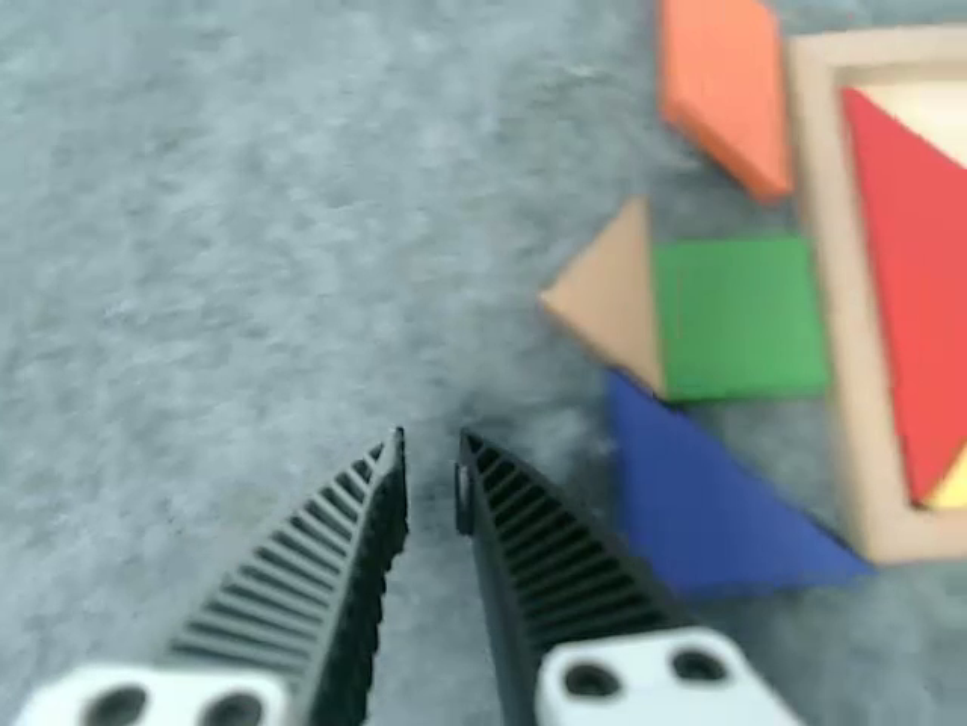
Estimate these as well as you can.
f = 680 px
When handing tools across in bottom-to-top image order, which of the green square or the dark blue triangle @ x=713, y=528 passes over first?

The dark blue triangle

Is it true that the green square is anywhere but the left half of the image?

Yes

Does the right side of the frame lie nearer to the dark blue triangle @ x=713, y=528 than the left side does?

Yes

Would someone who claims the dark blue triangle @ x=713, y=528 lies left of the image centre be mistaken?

Yes

